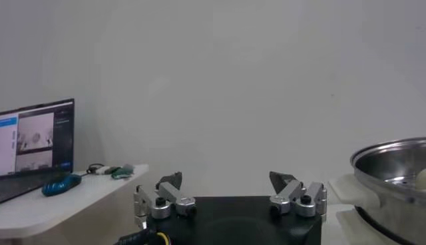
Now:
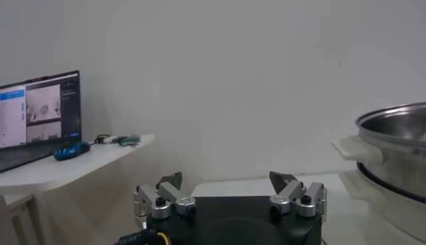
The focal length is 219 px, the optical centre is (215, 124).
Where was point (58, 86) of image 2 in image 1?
[52, 114]
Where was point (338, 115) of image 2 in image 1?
[332, 145]
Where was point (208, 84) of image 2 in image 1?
[203, 113]
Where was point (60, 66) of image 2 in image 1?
[55, 93]
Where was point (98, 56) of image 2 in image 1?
[94, 84]
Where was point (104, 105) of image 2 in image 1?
[98, 132]
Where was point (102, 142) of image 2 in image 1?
[95, 172]
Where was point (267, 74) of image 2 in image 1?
[261, 104]
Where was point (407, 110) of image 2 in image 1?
[400, 145]
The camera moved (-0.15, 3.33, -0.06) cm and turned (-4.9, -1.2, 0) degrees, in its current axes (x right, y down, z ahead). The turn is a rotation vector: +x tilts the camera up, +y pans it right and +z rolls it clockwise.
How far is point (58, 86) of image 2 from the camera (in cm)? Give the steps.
Match in image 1: (52, 114)
Lens distortion: small
Corrected for the turn = (52, 114) rotated by (4.9, 1.2, 0) degrees = (58, 95)
Disparity in y = 95 - 86 = 9 px, too small to triangulate
Depth ≈ 73.4 cm
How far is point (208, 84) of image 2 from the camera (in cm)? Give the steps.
Match in image 1: (203, 113)
Lens distortion: small
Corrected for the turn = (203, 113) rotated by (4.9, 1.2, 0) degrees = (208, 94)
Disparity in y = 94 - 84 = 10 px
Pixels from centre = 94 - 124 = -30 px
Depth = (focal length * move down - pixels from centre * move ahead) / disparity = (219 * 3.33 - (-30) * (-0.06)) / 10 = (729.27 - 1.8) / 10 = 727.47 / 10 = 72.7 cm
